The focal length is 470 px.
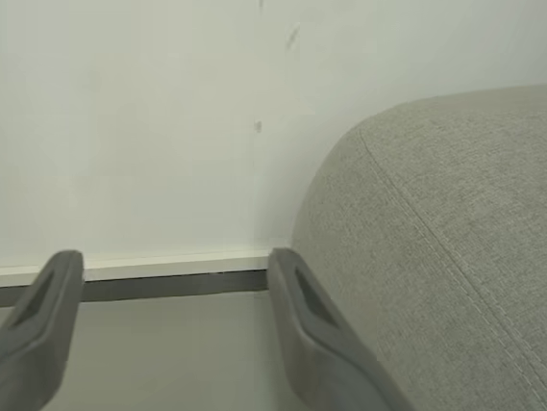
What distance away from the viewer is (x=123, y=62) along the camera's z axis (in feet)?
1.49

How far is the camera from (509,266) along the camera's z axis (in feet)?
0.77

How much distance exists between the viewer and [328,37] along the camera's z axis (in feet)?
1.57

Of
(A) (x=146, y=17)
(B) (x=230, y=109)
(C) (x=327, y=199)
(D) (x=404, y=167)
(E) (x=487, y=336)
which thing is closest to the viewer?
(E) (x=487, y=336)

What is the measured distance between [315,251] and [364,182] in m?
0.07

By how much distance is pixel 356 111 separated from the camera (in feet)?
1.72

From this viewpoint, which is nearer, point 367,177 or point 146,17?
point 367,177

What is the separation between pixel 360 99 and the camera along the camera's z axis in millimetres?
517

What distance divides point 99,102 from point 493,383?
419mm

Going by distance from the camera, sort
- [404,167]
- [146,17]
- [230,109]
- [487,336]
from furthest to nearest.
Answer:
[230,109]
[146,17]
[404,167]
[487,336]

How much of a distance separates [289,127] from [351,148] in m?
0.17

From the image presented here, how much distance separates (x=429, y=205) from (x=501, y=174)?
0.132ft

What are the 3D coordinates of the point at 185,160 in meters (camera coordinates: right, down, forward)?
(-0.098, -0.051, 0.520)

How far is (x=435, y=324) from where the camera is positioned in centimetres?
24.1

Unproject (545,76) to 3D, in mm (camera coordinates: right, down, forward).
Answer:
(276, -131, 537)

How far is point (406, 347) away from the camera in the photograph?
0.25 metres

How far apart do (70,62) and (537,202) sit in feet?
1.32

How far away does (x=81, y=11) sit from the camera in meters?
0.42

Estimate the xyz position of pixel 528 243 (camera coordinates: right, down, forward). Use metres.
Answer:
(0.120, 0.018, 0.241)

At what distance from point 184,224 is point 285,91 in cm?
19.3

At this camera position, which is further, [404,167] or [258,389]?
[258,389]

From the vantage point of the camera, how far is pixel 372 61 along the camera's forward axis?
497 mm

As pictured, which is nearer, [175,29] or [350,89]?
[175,29]
